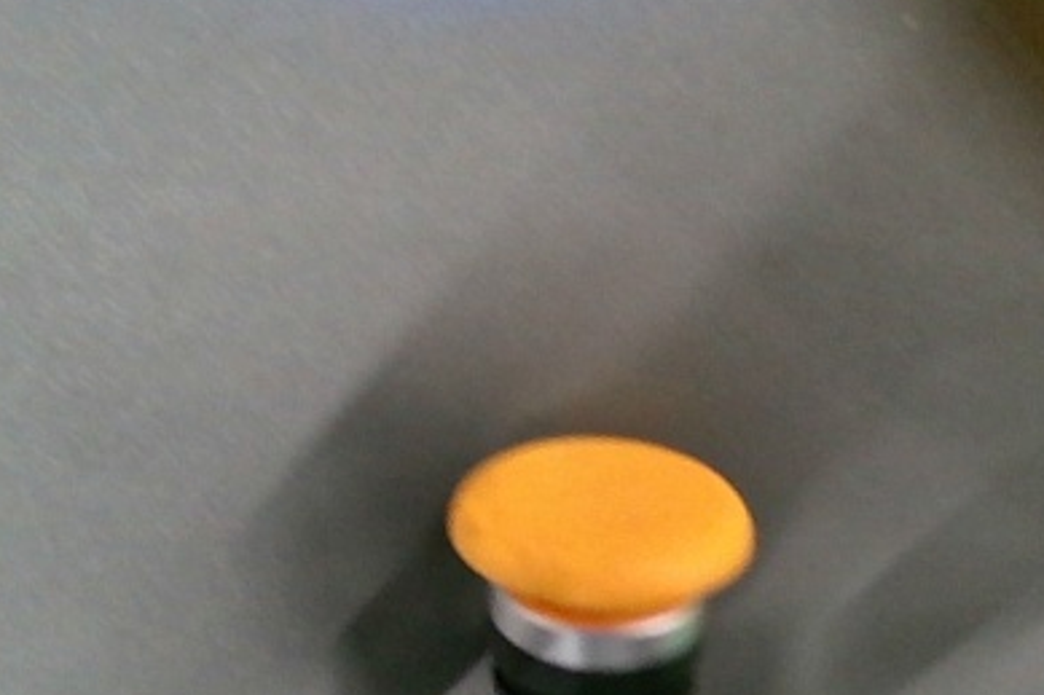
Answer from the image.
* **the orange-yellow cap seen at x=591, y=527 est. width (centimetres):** 4.0
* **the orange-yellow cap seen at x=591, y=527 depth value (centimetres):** 13.2
